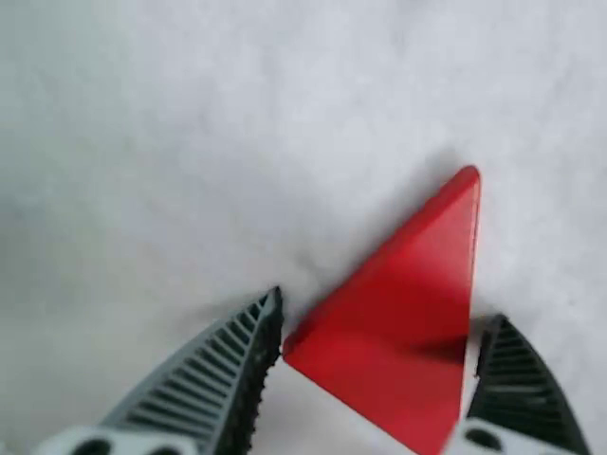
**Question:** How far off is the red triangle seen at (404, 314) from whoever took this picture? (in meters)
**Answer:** 0.111m

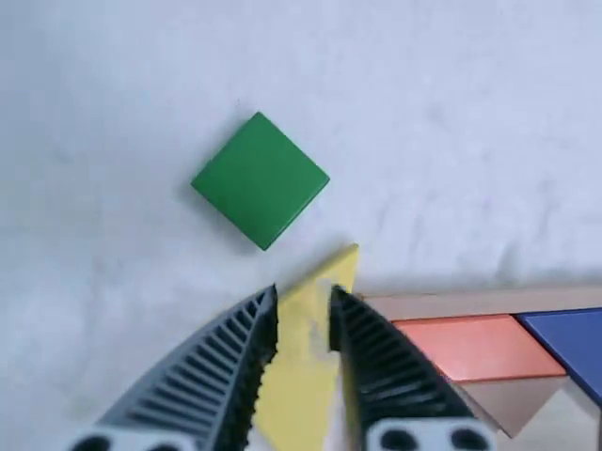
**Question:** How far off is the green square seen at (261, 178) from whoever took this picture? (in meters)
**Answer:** 0.146m

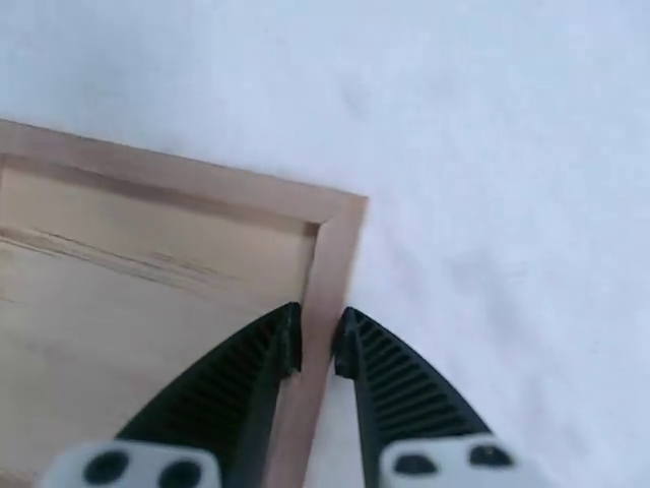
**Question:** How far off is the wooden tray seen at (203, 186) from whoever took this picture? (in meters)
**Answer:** 0.139m

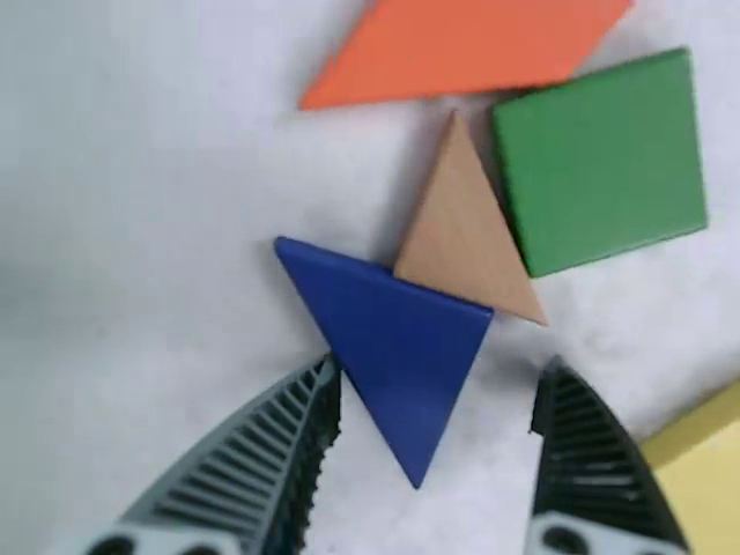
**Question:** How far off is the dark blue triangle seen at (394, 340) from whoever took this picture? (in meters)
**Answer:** 0.111m

